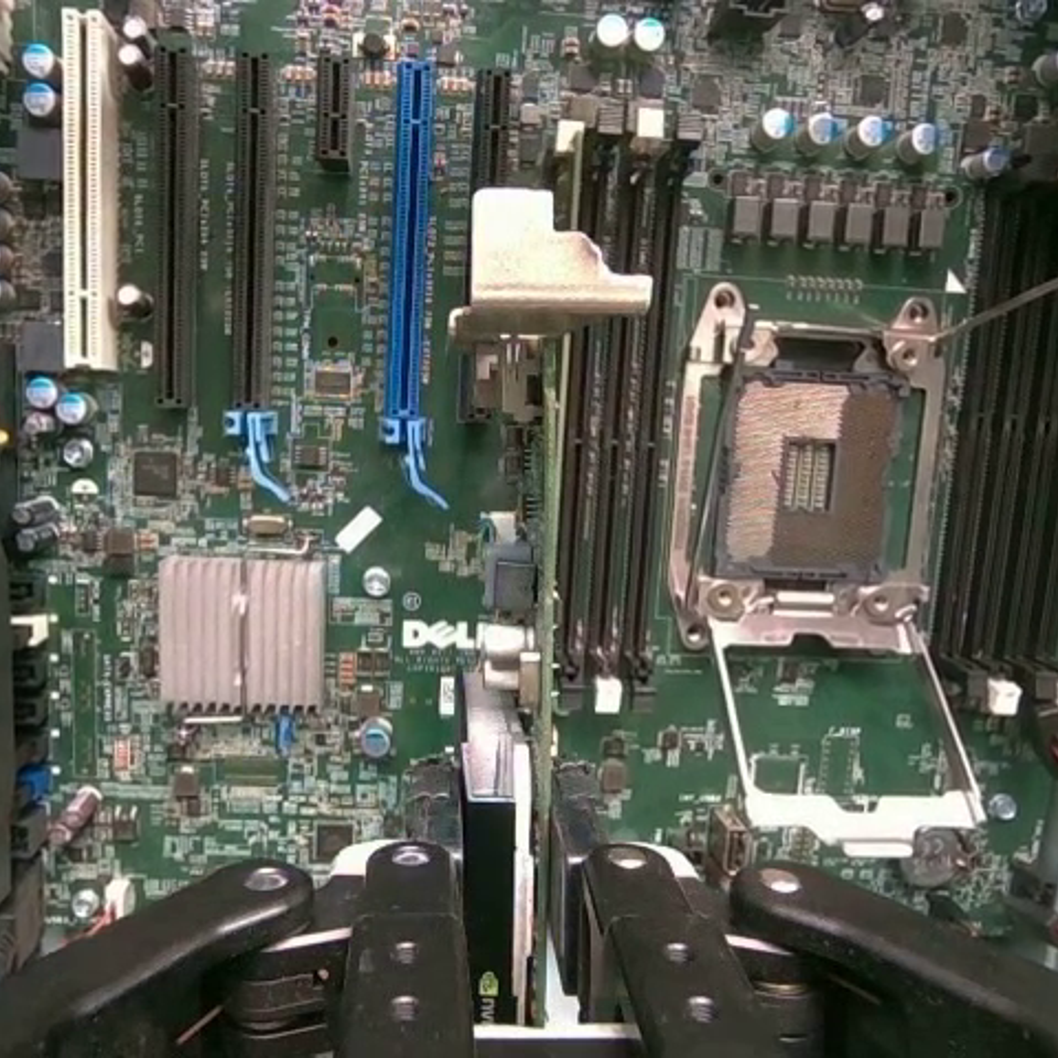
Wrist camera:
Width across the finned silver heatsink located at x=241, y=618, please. 4.4 cm
